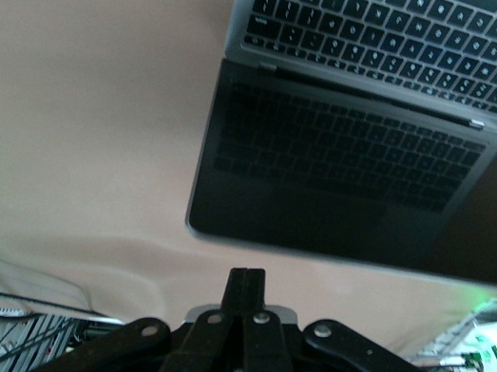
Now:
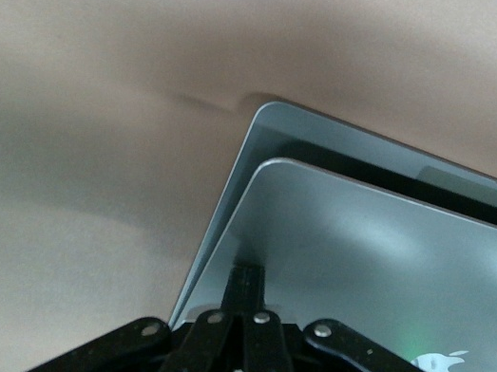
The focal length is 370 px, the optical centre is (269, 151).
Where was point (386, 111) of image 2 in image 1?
out of view
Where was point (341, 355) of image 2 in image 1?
on the gripper
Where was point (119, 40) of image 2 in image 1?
out of view
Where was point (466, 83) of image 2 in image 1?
out of view
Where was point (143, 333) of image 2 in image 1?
on the gripper
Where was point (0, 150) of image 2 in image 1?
out of view
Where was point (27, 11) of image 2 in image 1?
out of view
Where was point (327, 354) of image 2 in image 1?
on the gripper
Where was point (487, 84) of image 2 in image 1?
out of view
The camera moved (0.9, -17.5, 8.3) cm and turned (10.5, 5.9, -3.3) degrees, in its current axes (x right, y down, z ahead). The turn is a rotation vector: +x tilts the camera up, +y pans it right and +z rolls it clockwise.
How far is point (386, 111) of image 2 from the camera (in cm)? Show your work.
Same point in image 1: out of view, so can't triangulate
Depth ≈ 16.7 cm
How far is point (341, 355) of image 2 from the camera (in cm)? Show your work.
Same point in image 1: it moves with the camera, so can't triangulate
Depth ≈ 9.8 cm
